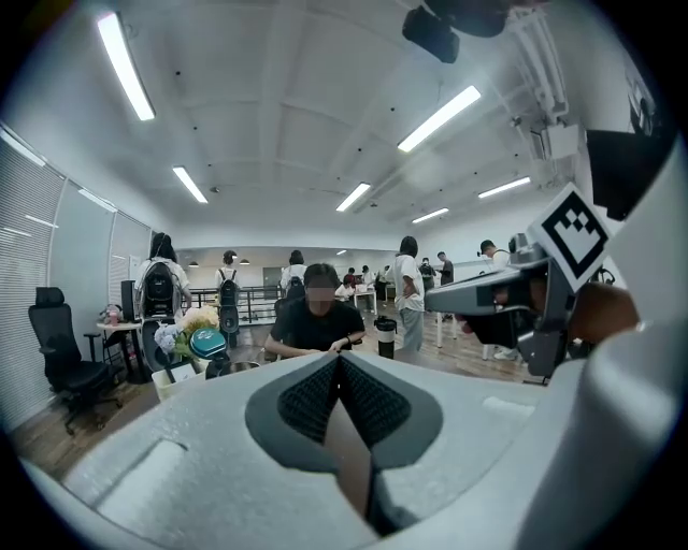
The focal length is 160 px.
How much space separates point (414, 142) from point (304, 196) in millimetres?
3380

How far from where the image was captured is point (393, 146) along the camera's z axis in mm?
2640

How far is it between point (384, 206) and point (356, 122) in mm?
3059

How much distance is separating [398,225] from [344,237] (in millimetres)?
2450

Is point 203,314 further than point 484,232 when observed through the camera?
No

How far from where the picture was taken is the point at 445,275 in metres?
3.599

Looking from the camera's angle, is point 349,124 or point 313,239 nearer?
point 349,124

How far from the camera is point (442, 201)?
14.324 ft

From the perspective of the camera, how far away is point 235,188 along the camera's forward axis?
354.3cm

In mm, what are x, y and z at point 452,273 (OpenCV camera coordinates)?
(2726, 4, 3556)

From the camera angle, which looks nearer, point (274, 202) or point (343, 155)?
point (343, 155)

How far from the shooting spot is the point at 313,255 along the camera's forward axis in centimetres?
561.3

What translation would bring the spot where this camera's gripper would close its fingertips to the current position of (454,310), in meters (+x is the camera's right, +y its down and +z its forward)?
(0.107, -0.015, 0.035)

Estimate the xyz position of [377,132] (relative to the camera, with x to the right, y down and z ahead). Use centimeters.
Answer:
(65.8, -254.3, 235.4)

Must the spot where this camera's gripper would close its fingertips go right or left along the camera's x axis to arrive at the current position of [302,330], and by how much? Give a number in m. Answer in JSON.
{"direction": "left", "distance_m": 0.250}

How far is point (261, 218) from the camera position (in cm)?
411.2

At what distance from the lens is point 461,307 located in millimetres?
138

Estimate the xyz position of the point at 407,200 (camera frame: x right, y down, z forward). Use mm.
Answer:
(2029, -2230, 4510)

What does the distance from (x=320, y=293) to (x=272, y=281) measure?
4.868m

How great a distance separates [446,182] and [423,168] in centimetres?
91.6

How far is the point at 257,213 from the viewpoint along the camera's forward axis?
405.0 cm

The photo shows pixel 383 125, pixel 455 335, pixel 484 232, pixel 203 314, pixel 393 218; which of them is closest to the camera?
pixel 203 314

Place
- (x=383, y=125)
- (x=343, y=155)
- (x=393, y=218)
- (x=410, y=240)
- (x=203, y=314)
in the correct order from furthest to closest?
(x=393, y=218), (x=343, y=155), (x=383, y=125), (x=410, y=240), (x=203, y=314)

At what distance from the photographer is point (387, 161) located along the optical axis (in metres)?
3.084

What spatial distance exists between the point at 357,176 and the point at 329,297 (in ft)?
12.247

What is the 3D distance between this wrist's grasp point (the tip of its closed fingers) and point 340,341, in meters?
0.944

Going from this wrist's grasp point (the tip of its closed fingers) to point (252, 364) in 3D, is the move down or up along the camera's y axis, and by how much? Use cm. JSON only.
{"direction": "down", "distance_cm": 15.6}
